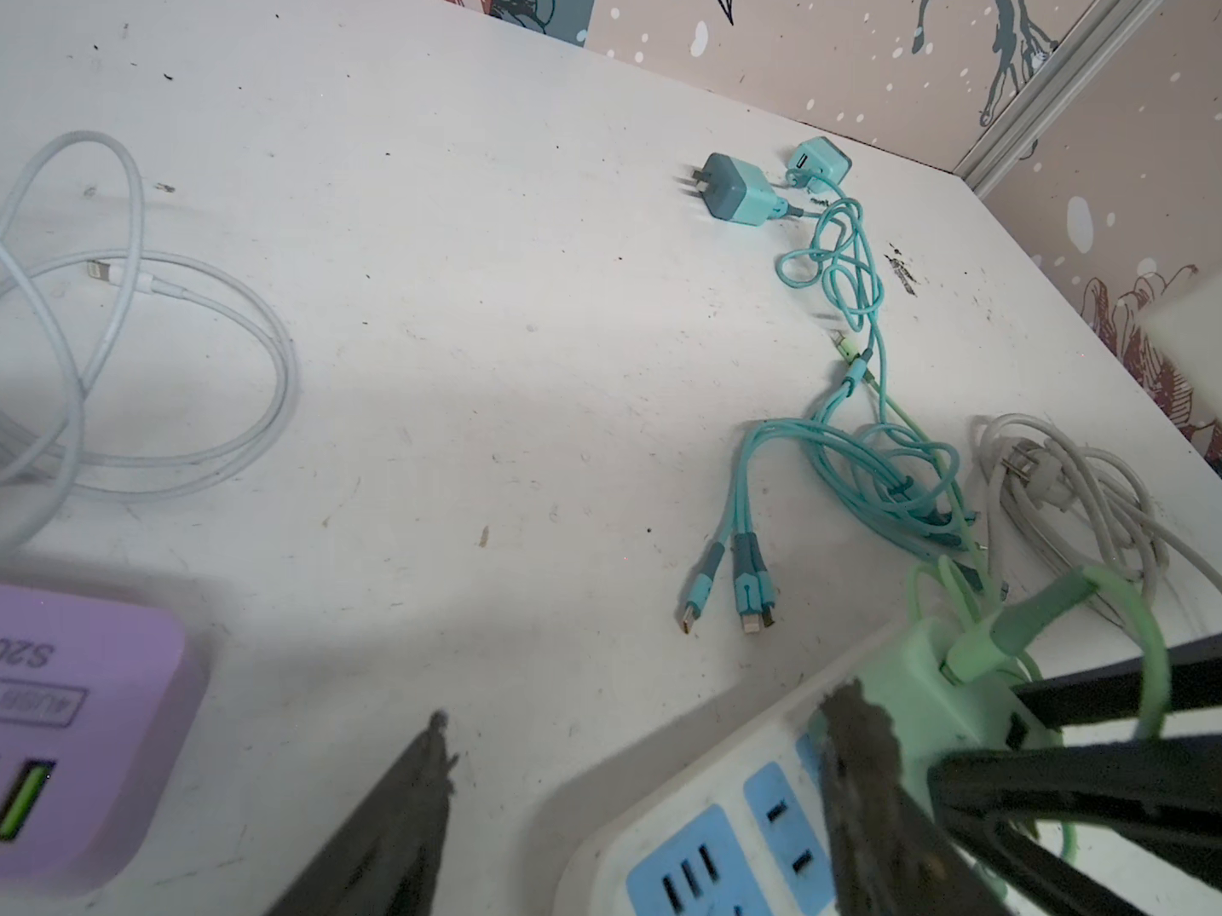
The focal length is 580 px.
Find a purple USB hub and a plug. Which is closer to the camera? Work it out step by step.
Purple USB hub: at (7, 706), depth ≈ 11.5 cm
Plug: at (734, 185), depth ≈ 40.0 cm
Depths: 11.5 < 40.0
Closer: purple USB hub
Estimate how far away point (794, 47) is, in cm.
59.8
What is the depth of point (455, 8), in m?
0.436
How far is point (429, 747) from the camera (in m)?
0.088
